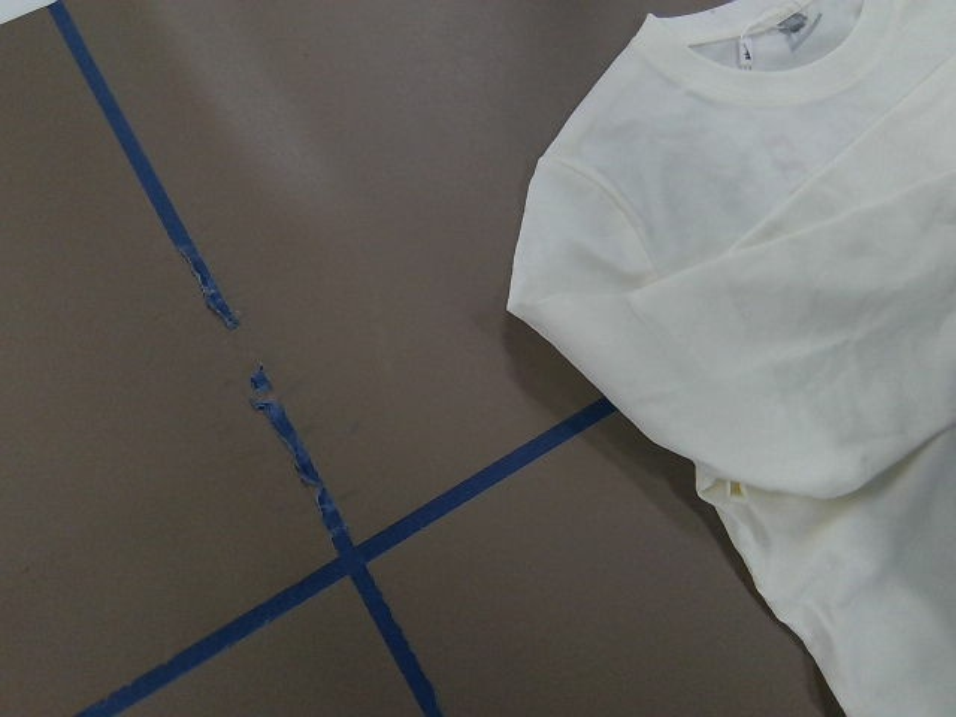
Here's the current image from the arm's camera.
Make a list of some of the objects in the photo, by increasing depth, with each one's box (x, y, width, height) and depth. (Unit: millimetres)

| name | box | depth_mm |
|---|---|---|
| blue tape | [78, 559, 267, 158] | 345 |
| blue tape | [251, 367, 191, 350] | 353 |
| white shirt | [508, 0, 448, 717] | 417 |

